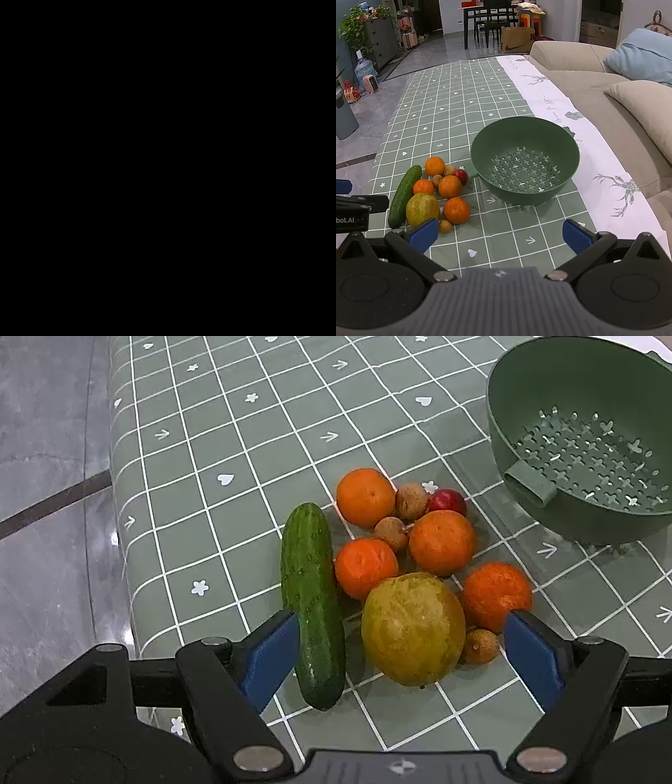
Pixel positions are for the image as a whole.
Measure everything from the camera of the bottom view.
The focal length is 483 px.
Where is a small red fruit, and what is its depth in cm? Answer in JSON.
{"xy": [447, 500], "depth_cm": 35.4}
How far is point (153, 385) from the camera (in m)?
0.485
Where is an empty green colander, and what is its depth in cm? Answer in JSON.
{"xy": [605, 447], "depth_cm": 41.6}
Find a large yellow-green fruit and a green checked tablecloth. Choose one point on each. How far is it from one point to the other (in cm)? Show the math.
Large yellow-green fruit: pixel (412, 627), depth ≈ 26.2 cm
Green checked tablecloth: pixel (245, 383), depth ≈ 47.7 cm
Offset across the image ≈ 26.0 cm
Depth offset = 47.7 − 26.2 = 21.5 cm
Total distance = √(offset across the image² + depth offset²) = √(26.0² + 21.5²) = 33.7 cm
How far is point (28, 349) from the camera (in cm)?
133.8
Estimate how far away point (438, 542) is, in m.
0.320
